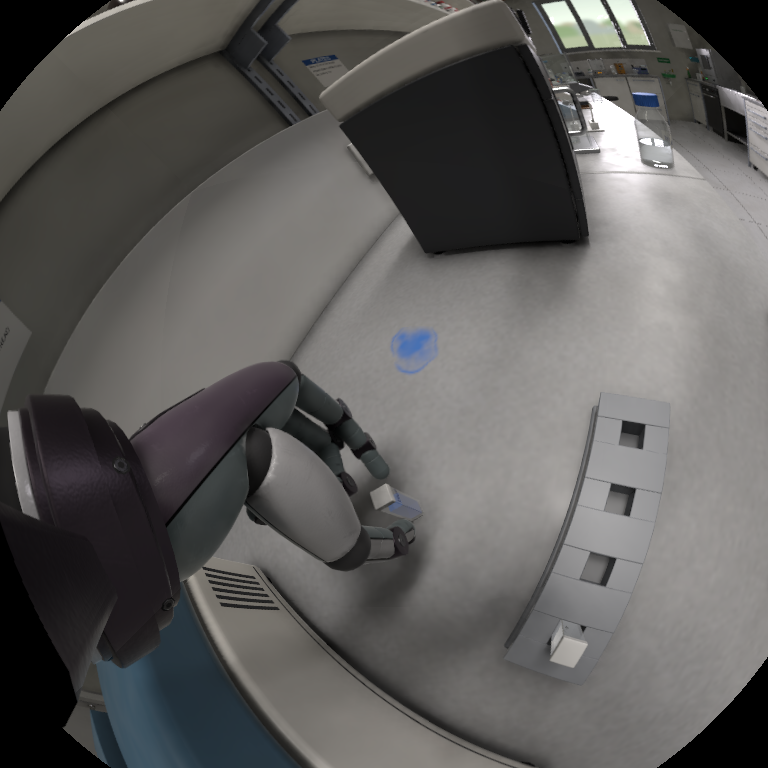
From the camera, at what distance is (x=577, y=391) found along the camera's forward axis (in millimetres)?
178

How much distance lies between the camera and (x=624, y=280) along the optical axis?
0.192m

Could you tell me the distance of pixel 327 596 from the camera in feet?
0.625

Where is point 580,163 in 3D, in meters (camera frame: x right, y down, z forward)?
(0.379, -0.425, 0.334)

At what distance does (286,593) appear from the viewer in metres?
0.209

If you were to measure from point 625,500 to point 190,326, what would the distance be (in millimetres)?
474

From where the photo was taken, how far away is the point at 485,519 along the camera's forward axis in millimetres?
169

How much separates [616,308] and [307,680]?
1.201 ft

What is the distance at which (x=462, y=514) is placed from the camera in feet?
0.590

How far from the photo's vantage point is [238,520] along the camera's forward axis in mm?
302

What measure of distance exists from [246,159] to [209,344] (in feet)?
0.979

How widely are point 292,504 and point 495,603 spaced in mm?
152

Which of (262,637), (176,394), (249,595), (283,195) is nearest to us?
(262,637)

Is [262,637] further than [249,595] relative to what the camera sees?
No

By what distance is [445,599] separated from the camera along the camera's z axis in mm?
149

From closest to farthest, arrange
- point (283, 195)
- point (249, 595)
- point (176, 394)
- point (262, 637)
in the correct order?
point (262, 637), point (249, 595), point (176, 394), point (283, 195)

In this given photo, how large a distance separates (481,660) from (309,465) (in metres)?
0.173

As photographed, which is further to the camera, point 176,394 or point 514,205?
point 176,394

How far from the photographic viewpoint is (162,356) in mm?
290

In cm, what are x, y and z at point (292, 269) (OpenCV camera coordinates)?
(-14.7, -18.4, 41.5)

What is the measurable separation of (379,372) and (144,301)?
316mm

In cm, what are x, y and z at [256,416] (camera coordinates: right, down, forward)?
(-4.0, 1.0, 8.3)
